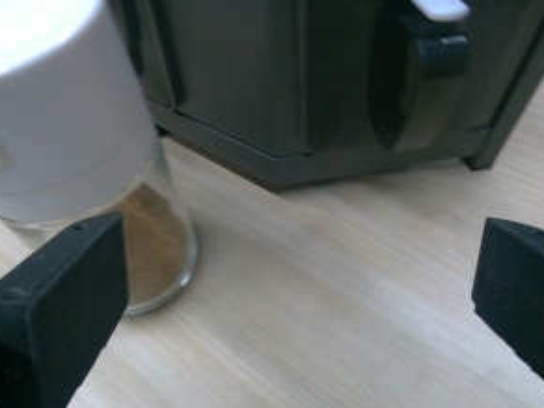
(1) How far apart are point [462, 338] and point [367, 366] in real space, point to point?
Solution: 30 mm
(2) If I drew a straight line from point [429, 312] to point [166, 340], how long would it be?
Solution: 83 mm
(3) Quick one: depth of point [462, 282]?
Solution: 134 mm
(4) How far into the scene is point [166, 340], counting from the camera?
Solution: 127 mm
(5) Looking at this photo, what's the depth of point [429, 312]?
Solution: 128 mm
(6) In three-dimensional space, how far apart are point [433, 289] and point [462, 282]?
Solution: 11 mm
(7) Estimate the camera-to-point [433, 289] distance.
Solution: 132 mm
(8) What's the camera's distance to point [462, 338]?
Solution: 122 mm
